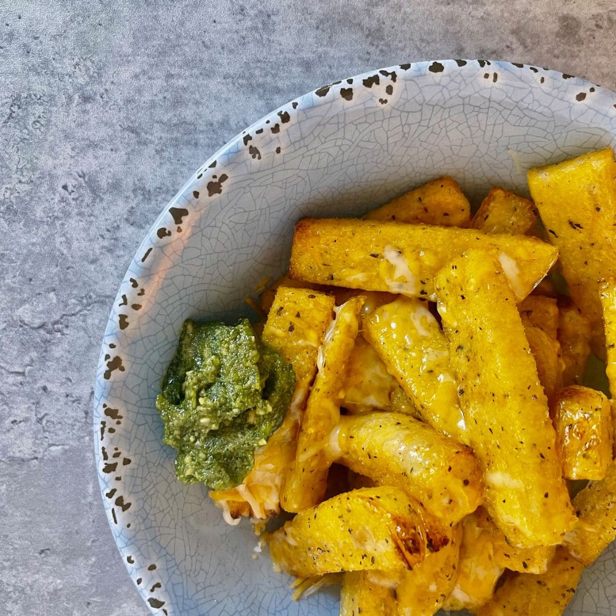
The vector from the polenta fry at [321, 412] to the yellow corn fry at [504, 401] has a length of 5.2cm.
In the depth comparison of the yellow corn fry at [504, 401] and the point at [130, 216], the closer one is the yellow corn fry at [504, 401].
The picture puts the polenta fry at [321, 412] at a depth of 26.6cm.
